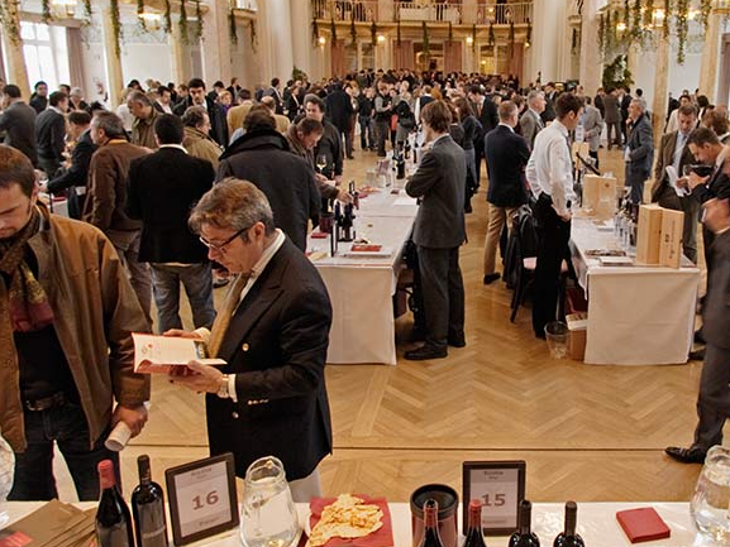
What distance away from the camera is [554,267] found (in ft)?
15.2

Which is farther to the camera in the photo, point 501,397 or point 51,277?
point 501,397

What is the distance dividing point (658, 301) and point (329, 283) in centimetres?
192

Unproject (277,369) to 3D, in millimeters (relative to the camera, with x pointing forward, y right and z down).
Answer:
(2043, -217, 257)

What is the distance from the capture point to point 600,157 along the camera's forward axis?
1385 cm

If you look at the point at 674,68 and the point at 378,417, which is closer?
the point at 378,417

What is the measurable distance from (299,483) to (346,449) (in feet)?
4.19

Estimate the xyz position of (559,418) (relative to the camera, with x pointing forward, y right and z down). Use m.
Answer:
(3.73, 1.03, 0.77)

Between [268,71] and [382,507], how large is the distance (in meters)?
23.0

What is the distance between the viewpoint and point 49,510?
6.41ft

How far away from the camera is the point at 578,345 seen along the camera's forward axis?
14.4 ft

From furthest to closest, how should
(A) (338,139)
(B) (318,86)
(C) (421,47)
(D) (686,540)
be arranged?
(C) (421,47)
(B) (318,86)
(A) (338,139)
(D) (686,540)

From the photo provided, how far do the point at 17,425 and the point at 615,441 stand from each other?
2.51 metres

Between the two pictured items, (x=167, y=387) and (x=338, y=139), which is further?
(x=338, y=139)

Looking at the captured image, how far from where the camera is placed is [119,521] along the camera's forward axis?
1685 mm

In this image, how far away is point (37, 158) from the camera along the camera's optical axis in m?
7.90

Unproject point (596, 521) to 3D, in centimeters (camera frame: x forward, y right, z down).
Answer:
(173, 57, 61)

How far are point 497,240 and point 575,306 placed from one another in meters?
1.58

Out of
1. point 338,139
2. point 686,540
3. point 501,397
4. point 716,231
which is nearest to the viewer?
point 686,540

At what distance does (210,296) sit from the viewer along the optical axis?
4633 mm

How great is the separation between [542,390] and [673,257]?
3.51 feet

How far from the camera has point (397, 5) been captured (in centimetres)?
3008

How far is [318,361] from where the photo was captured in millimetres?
2075
